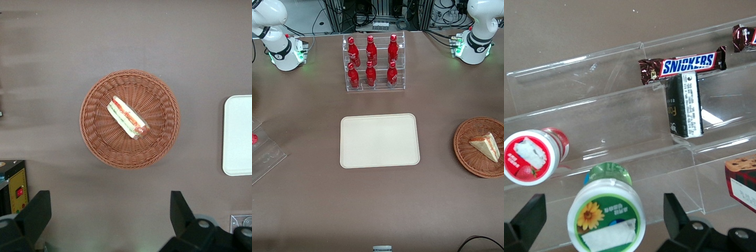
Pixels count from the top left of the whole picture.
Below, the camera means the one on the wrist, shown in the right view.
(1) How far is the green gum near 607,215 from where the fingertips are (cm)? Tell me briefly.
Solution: The green gum near 607,215 is 2.0 centimeters away.
